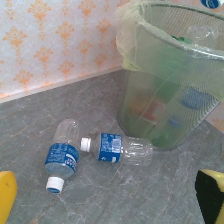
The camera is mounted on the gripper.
> Find the depth of pixel <16, 169>.
38.1 cm
> Find the depth of the bin located at <165, 107>.
38.2 cm
> Find the depth of pixel <113, 197>.
37.8 cm
> Find the depth of pixel <31, 18>.
46.0 cm
> Find the depth of pixel <26, 86>.
57.3 cm
> Find the depth of pixel <156, 112>.
39.8 cm
> Pixel <180, 120> or pixel <179, 36>, which one's closer?
pixel <180, 120>
